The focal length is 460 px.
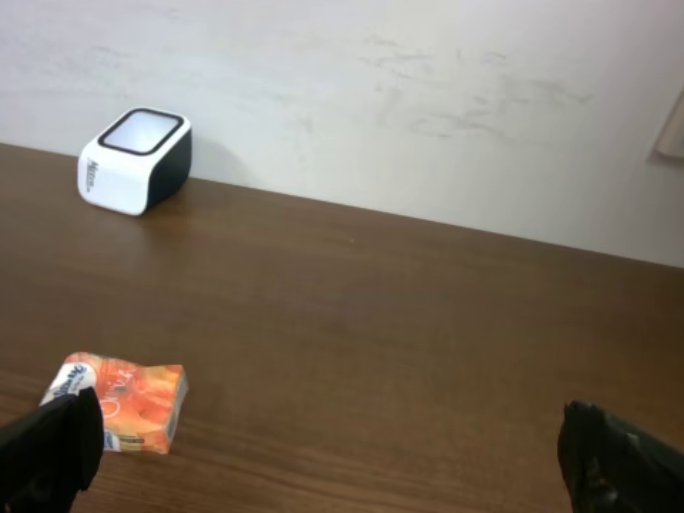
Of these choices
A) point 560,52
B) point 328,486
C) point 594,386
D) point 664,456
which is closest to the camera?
point 664,456

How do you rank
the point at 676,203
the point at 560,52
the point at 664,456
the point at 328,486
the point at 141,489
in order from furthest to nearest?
the point at 676,203, the point at 560,52, the point at 328,486, the point at 141,489, the point at 664,456

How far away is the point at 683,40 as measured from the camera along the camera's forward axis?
20.10 inches

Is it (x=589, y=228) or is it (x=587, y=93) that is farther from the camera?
(x=589, y=228)

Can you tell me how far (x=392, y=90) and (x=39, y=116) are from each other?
47.7 centimetres

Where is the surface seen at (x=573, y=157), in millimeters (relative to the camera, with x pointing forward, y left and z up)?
(580, -284, 122)

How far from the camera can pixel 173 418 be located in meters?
0.27

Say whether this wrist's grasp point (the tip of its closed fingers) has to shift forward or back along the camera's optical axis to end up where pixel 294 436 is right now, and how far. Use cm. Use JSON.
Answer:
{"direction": "forward", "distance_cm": 19.9}

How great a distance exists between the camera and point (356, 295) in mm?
446

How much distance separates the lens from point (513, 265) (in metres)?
0.56

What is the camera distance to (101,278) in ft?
1.32

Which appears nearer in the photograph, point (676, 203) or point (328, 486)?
point (328, 486)

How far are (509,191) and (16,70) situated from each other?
0.66 m

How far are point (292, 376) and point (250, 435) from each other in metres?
0.06

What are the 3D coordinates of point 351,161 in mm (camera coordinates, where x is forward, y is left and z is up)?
(605, -12, 124)

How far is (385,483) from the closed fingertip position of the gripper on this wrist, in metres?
0.21

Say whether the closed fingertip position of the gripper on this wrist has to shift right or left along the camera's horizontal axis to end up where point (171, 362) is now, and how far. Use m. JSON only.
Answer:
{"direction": "left", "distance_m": 0.119}

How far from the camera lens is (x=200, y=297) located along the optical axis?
1.322 ft

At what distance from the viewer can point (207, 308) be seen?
0.39 meters

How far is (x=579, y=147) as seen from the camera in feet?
1.88

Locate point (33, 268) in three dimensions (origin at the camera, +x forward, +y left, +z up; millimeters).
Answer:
(397, 275, -11)

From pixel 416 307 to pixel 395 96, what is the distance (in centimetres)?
26.9

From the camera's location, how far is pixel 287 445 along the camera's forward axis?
0.943 feet

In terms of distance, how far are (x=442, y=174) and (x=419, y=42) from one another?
16.3 centimetres

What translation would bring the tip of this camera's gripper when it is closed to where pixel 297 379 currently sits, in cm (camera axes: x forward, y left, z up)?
(24.2, 2.8, -5.6)

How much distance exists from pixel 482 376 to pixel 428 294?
0.377ft

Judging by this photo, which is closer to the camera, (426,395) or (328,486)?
(328,486)
